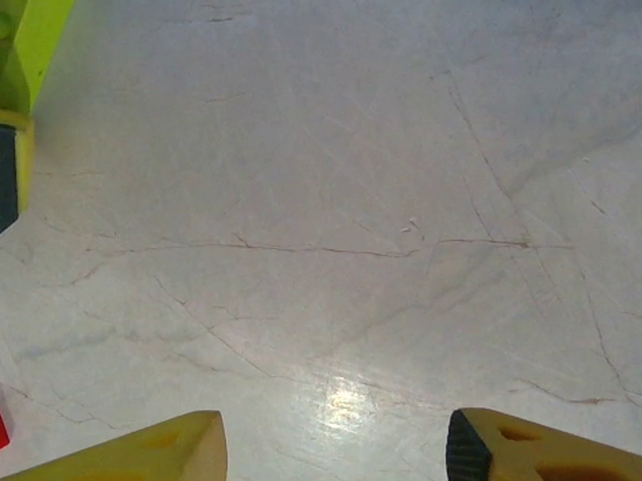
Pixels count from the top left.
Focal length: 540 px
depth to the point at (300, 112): 7.1 inches.
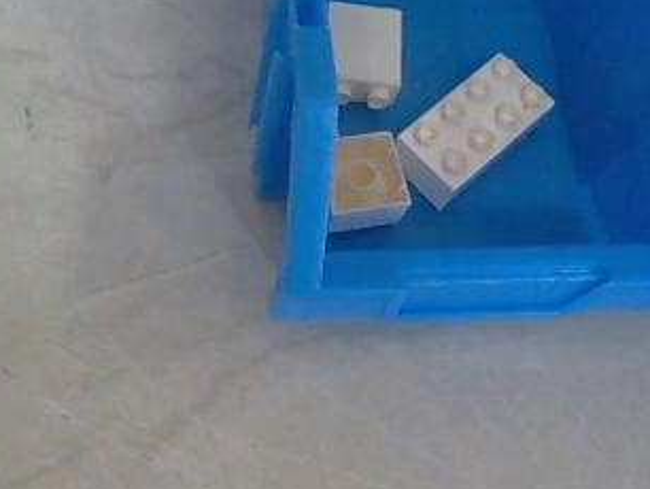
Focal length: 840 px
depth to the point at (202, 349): 12.3 inches.
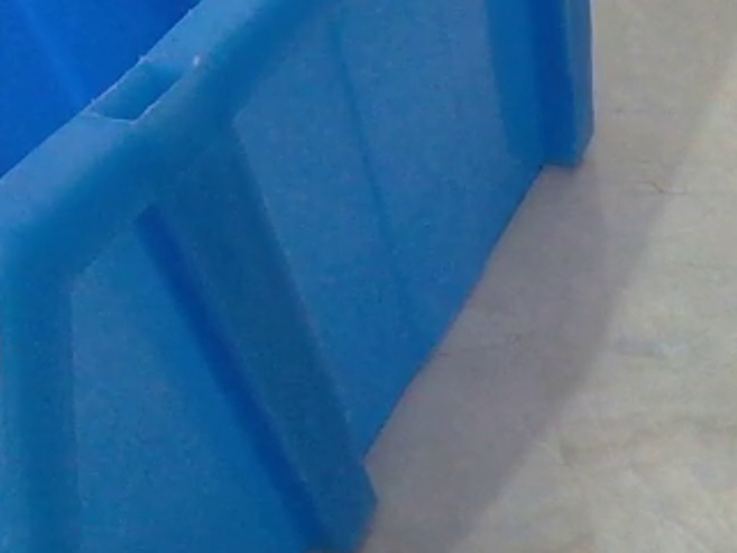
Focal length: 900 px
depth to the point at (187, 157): 4.7 inches.
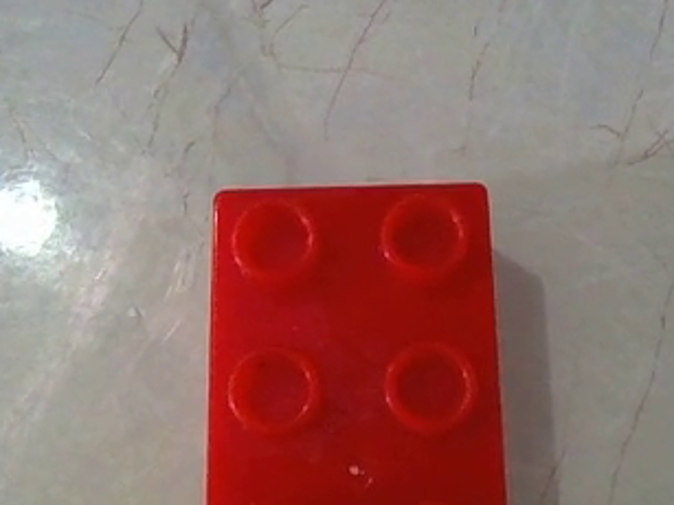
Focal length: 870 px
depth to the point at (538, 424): 4.3 inches.
